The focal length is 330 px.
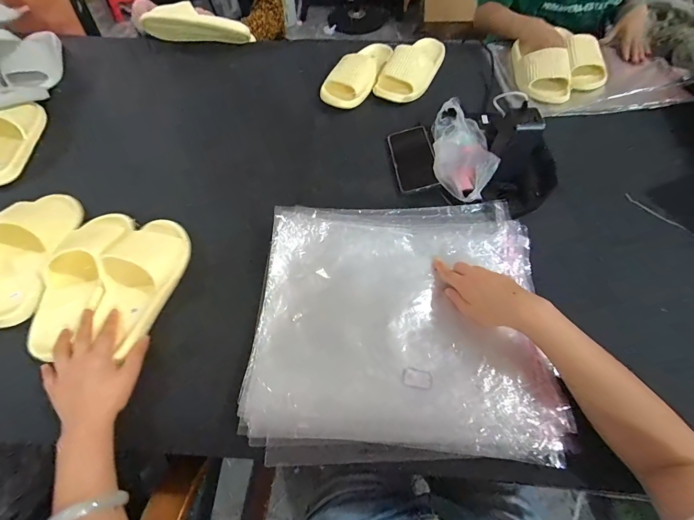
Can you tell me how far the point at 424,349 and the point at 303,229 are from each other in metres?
0.253

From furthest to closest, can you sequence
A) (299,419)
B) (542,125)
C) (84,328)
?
1. (542,125)
2. (84,328)
3. (299,419)

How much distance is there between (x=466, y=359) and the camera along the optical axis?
0.438 m

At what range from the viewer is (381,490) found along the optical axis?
0.526m

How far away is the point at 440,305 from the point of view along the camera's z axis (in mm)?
486

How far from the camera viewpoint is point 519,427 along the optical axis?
15.34 inches

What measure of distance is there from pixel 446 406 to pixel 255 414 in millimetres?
234

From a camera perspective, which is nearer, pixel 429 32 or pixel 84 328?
pixel 84 328

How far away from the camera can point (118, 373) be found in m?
0.428

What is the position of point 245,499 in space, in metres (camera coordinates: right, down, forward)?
(-0.326, 0.770, 1.054)

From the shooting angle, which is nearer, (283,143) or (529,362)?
(529,362)

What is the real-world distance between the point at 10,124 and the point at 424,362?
94.2cm

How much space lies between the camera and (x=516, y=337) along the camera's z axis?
438mm

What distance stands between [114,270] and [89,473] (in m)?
0.265

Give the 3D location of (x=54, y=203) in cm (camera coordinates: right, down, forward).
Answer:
(-51.3, -10.0, 57.5)

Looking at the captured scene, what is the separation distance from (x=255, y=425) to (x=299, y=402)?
0.057m

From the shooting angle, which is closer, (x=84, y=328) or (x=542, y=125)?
(x=84, y=328)

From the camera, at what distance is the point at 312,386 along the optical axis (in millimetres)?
424

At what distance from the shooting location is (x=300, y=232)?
51.3 centimetres

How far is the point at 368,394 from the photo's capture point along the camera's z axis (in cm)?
42.4

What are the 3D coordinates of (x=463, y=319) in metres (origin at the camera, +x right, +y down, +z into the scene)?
(0.167, 0.085, 0.467)

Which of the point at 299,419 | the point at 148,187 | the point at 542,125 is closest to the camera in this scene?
the point at 299,419

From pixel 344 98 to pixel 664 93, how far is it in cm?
76.3
